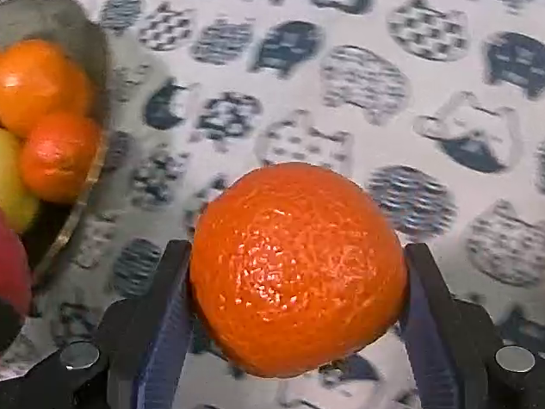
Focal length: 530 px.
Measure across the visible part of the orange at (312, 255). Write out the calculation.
Physical size ≈ 4.2 cm
Edge pixels: (200, 315), (385, 218)
Apparent size = sqrt((385 - 200)^2 + (315 - 218)^2) = 209 px
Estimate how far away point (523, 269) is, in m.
0.219
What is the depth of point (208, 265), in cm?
10.3
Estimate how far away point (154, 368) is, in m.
0.078
